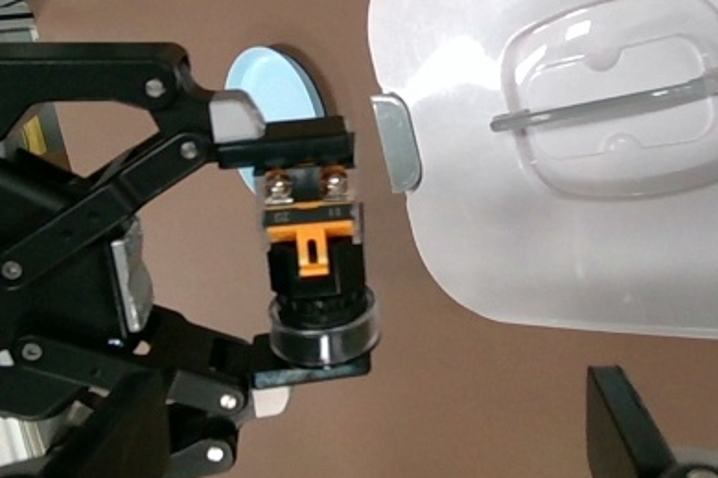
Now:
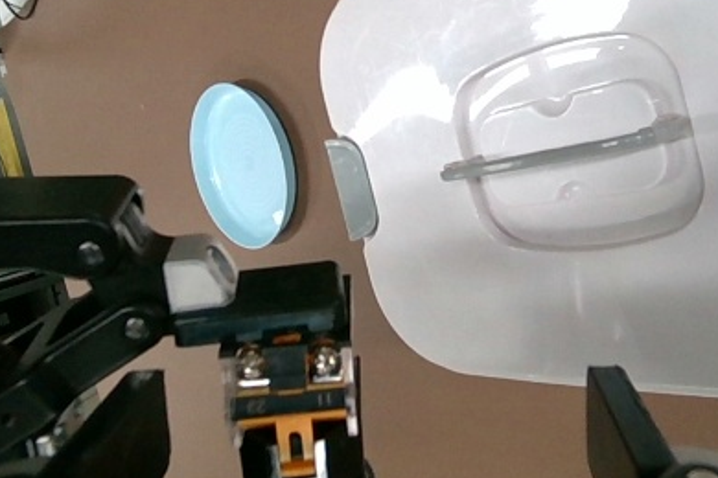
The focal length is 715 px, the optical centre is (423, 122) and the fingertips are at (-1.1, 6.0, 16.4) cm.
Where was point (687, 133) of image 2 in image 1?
out of view
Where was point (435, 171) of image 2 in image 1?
[481, 124]
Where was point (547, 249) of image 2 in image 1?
[589, 199]
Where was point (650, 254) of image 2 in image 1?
[691, 204]
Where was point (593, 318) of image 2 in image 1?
[630, 266]
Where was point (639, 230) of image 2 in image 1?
[683, 181]
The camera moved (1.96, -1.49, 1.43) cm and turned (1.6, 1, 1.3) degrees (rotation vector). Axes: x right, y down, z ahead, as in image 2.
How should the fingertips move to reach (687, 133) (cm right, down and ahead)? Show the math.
Same point in image 1: out of view, so can't triangulate
Depth by eye ~ 29.9 cm
Right of the camera = (x - centre x) * depth / focal length = (687 - 423) * 29.9 / 715 = 11.0 cm
Down from the camera = (y - centre y) * depth / focal length = (133 - 122) * 29.9 / 715 = 0.5 cm
Offset = (right, down, depth) - fingertips = (11.0, 0.5, 29.9) - (-1.1, 6.0, 16.4) = (12.1, -5.5, 13.5) cm
If I closed now, would that point be between the fingertips? no
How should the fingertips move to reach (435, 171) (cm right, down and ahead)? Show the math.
Same point in image 1: (481, 124)
Lens distortion: small
Without the rotation = (481, 124) rotated by (-1.6, -1, -1.3) degrees = (469, 143)
Parallax in x = 469 - 435 = 34 px
Pixels from centre = 469 - 423 = 46 px
Depth = (focal length * move right - pixels from centre * move ahead) / parallax = (715 * 1.96 - 46 * 1.43) / 34 = (1401.4 - 65.78) / 34 = 1335.62 / 34 = 39.3 cm
Right of the camera = (x - centre x) * depth / focal length = (435 - 423) * 39.3 / 715 = 0.7 cm
Down from the camera = (y - centre y) * depth / focal length = (171 - 122) * 39.3 / 715 = 2.7 cm
Offset = (right, down, depth) - fingertips = (0.7, 2.7, 39.3) - (-1.1, 6.0, 16.4) = (1.8, -3.3, 22.9) cm
If I closed now, would that point be between the fingertips? no
